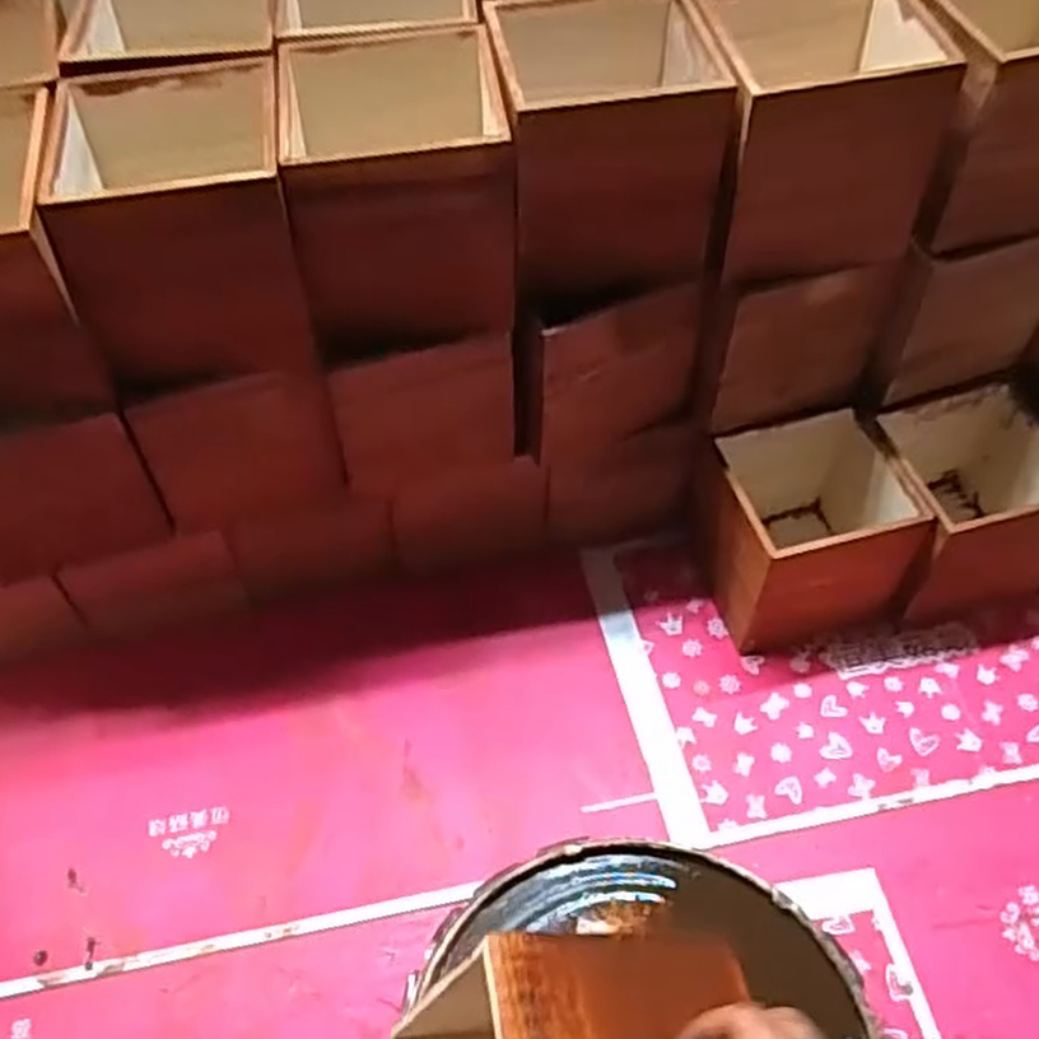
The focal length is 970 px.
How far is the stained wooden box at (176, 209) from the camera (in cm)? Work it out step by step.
Edge pixels: (148, 71), (193, 385)
Real size ≈ 19.3 cm
Size in pixels = √((193 - 148)² + (385 - 71)²) = 317 px
Distance from the camera = focal length · real size / size in pixels = 970 · 19.3 / 317 = 59.1 cm
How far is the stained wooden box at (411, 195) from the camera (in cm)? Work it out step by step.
Edge pixels: (396, 33), (396, 354)
Real size ≈ 20.2 cm
Size in pixels = 354 - 33 = 321 px
Distance from the camera = focal length · real size / size in pixels = 970 · 20.2 / 321 = 61.0 cm
